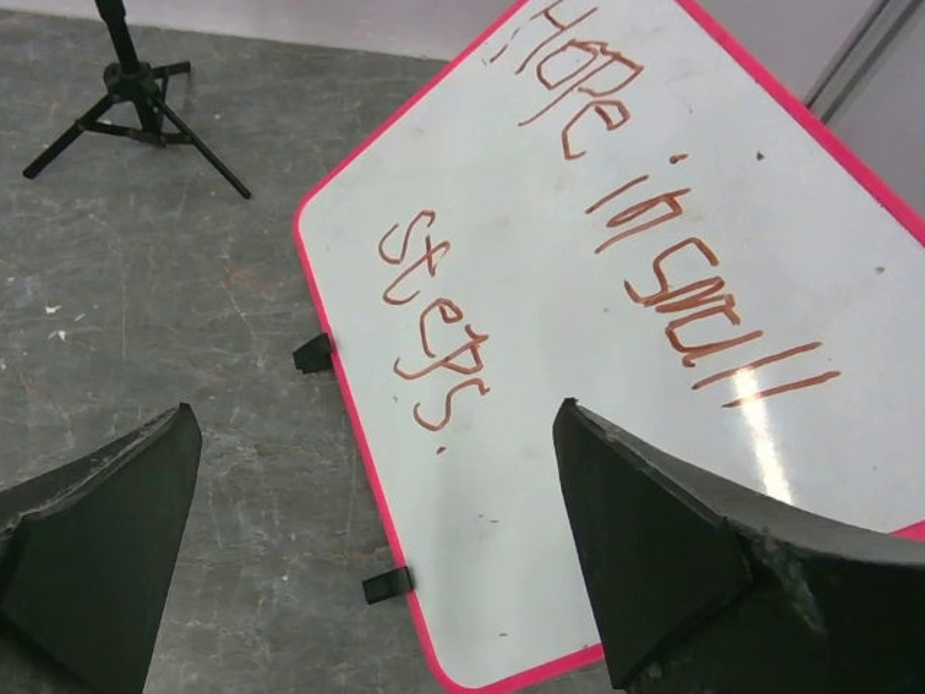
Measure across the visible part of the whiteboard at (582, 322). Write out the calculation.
Real size ≈ 28.5 cm
Edges: (348, 408), (905, 205)
Apparent size = √((905 - 348)² + (408 - 205)²) = 593 px
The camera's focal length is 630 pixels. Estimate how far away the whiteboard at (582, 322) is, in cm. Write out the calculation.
Depth = focal length · real size / apparent size = 630 · 28.5 / 593 = 30.3 cm
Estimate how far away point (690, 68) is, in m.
0.309
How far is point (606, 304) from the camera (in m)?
0.307
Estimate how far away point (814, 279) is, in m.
0.254
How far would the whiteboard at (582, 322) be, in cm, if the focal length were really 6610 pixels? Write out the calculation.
Depth = focal length · real size / apparent size = 6610 · 28.5 / 593 = 317.7 cm
